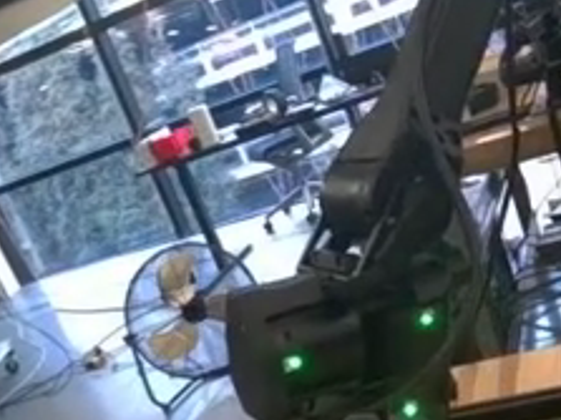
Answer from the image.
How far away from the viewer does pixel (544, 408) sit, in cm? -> Its depth is about 67.2 cm.
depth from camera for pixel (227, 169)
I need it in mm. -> That's 4778 mm.
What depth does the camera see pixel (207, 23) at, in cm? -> Maybe 477.0 cm.
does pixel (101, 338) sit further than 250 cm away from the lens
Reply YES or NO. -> YES
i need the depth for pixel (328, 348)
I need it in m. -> The depth is 0.441 m.
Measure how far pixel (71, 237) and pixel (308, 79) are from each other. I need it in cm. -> Estimated: 189.6 cm.
